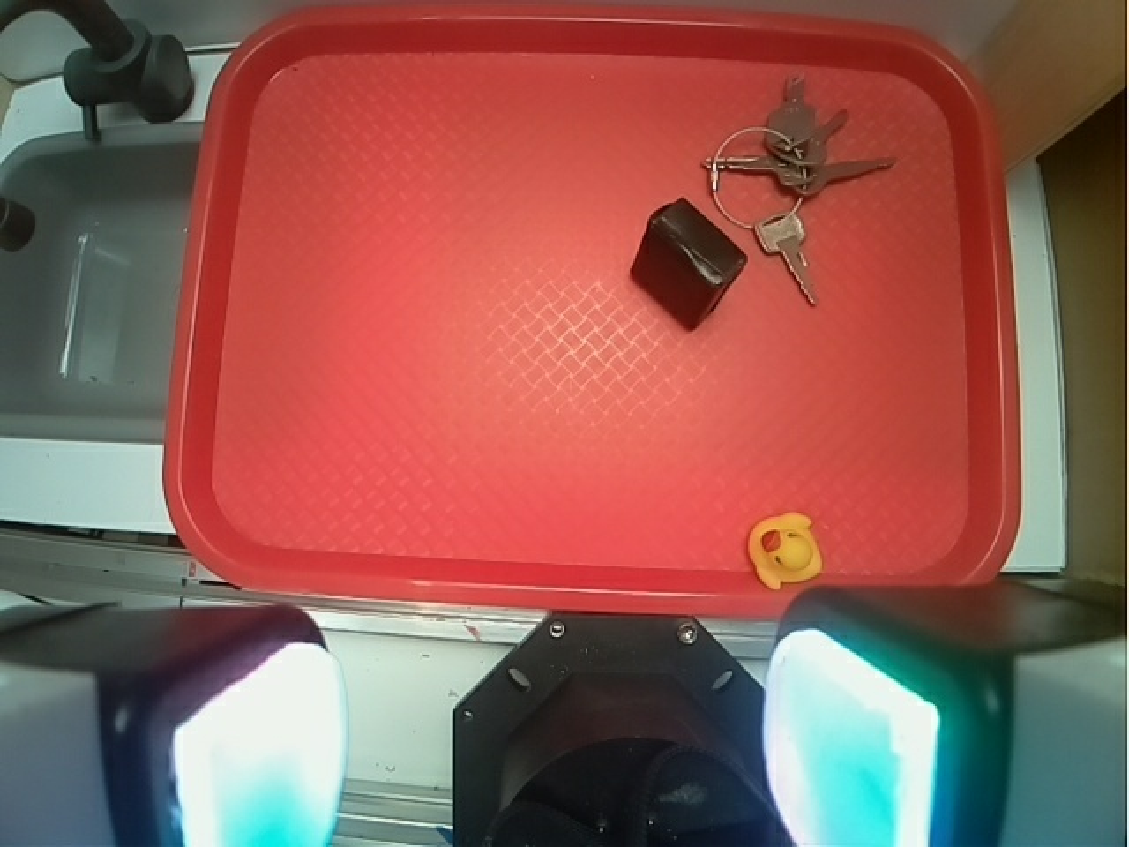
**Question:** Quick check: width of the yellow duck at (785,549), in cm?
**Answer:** 3.5 cm.

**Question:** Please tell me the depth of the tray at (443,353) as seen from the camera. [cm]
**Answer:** 30.8 cm.

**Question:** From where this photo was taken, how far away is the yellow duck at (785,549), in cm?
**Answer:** 28.7 cm.

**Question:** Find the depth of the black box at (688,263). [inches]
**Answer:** 10.2 in.

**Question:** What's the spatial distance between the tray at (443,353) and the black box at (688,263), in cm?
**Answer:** 13.1 cm.

